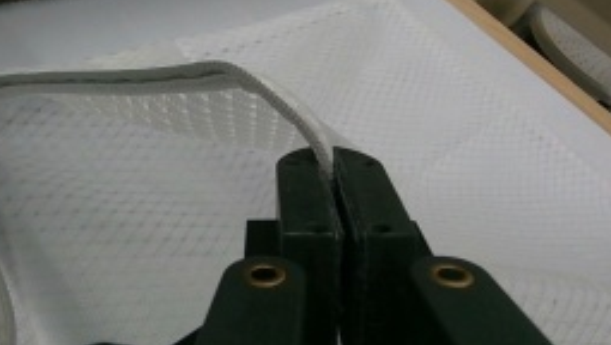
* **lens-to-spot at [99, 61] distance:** 9.6 in
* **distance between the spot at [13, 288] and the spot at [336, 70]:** 8.1 in
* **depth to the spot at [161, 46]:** 10.5 in
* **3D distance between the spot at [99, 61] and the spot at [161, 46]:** 1.4 in
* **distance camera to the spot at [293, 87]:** 11.2 in
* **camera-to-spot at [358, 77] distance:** 12.3 in
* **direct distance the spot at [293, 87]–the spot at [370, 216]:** 8.2 in
